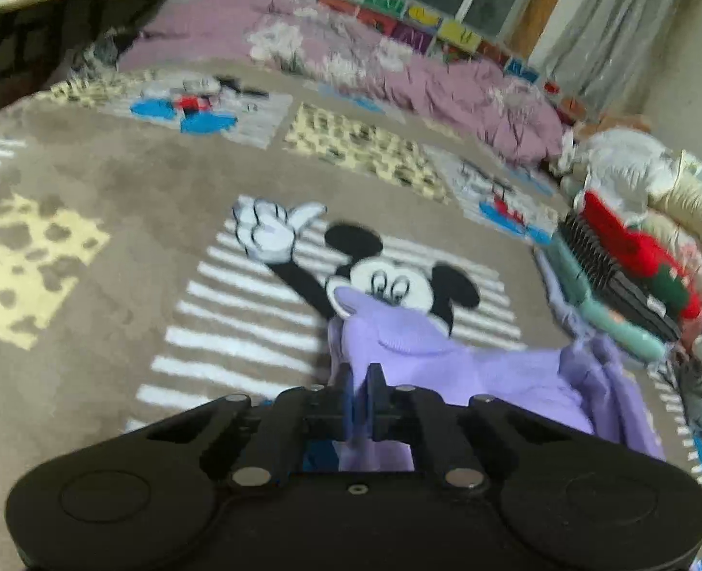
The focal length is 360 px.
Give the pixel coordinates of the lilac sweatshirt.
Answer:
(405,349)

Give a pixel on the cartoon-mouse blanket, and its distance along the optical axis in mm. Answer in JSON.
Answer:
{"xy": [116, 277], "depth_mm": 216}

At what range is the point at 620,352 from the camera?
1.278 ft

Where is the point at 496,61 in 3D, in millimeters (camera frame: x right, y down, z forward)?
(643, -1007, 1289)

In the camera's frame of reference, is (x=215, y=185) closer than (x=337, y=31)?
Yes

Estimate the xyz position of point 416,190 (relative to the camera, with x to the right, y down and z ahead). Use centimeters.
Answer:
(10.0, -14.6, 53.4)

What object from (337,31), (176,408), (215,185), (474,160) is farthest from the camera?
(337,31)

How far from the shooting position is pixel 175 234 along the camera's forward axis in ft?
0.890

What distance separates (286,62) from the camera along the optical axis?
963 mm

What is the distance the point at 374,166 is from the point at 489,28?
1352mm

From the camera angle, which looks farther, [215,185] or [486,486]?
[215,185]

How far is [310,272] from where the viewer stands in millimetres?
300

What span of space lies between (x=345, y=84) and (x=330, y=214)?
835 mm

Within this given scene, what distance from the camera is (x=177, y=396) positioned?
0.574 ft

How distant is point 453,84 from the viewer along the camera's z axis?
3.897ft

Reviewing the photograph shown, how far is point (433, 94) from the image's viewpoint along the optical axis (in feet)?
3.657

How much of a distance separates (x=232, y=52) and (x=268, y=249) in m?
0.976

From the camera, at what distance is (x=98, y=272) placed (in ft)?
0.694

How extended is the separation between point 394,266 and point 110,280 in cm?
25.2
